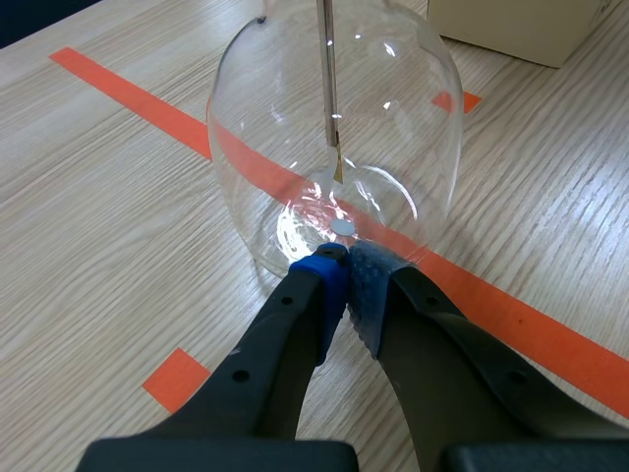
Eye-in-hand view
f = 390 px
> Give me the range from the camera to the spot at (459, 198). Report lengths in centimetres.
around 19.0 cm
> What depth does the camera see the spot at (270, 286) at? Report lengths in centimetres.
around 17.3 cm
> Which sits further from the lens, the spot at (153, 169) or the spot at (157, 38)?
the spot at (157, 38)
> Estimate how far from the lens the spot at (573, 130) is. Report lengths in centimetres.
around 20.8 cm
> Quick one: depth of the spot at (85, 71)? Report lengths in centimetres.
around 31.0 cm
